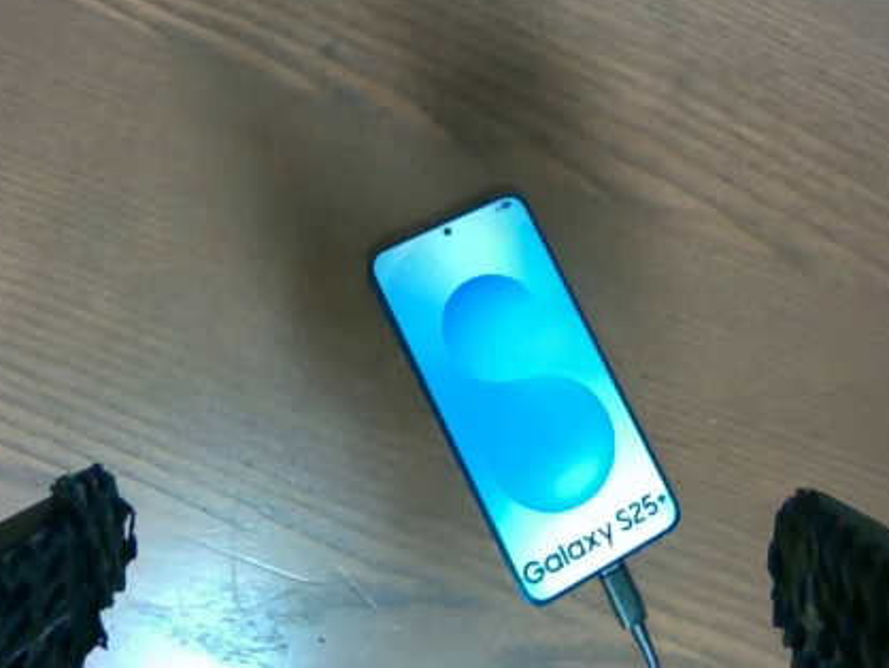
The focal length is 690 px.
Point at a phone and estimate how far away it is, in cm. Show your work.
Position in the image: (568, 486)
Edges: (438, 225), (610, 567)
Span in pixels = sqrt((610 - 438)^2 + (567 - 225)^2) = 383 px
Real span ≈ 15.6 cm
Distance from the camera = focal length * real span / span in pixels = 690 * 15.6 / 383 = 28.1 cm
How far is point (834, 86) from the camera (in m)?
0.350
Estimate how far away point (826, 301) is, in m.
0.326
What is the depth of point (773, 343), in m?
0.318
